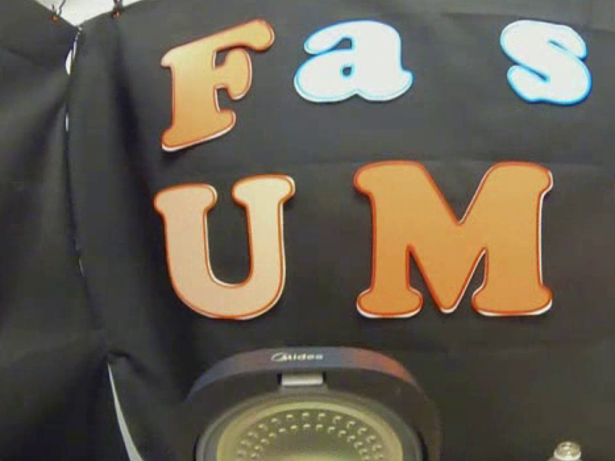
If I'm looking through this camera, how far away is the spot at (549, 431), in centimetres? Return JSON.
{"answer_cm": 63.1}
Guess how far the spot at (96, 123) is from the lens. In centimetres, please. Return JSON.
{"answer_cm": 92.3}
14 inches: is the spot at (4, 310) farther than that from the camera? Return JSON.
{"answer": true}
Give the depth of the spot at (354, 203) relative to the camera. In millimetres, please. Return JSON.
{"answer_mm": 756}
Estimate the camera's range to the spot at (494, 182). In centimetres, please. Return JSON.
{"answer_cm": 69.9}
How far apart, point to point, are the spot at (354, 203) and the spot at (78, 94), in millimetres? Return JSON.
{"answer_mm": 793}
